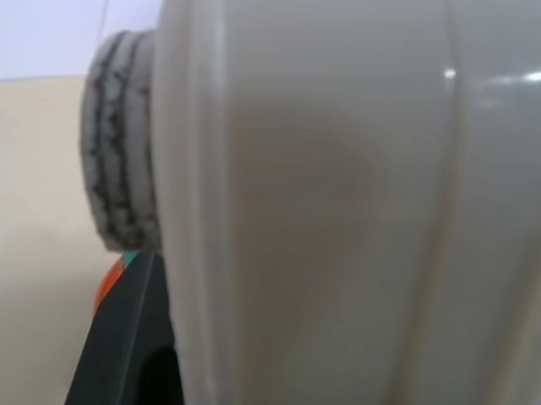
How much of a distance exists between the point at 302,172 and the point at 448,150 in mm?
16

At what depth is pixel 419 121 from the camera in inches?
2.07

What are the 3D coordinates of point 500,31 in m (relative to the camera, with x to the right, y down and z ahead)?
(0.027, -0.020, 0.055)

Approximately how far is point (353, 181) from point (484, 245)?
0.02 metres

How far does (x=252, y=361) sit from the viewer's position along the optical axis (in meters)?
0.06

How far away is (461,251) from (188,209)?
0.105 feet

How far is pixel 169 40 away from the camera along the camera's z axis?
55 mm

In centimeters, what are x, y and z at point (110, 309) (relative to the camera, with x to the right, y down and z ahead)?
(-2.2, 1.5, 6.7)

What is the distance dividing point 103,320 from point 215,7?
44 mm

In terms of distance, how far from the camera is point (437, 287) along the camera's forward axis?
59 mm

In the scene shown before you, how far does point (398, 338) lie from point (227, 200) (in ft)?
0.09

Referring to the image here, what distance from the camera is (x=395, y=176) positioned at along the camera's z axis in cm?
5.4

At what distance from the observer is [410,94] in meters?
0.05

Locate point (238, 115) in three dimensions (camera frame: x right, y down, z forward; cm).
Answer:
(-0.3, -1.0, 5.2)

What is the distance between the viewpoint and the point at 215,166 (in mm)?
53

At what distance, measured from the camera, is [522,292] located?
6.1cm

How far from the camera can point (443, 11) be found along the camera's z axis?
0.06 metres

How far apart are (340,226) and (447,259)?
0.01 metres
